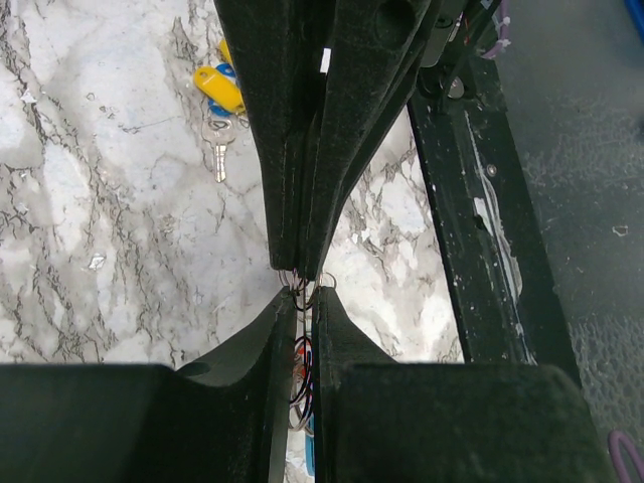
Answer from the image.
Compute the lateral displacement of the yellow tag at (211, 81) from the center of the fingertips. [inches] 3.2 left
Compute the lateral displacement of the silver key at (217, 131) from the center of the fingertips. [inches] 3.0 left
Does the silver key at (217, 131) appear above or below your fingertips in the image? above
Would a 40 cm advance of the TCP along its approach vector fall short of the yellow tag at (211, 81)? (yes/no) no
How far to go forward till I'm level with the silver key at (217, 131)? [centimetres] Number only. 18.6
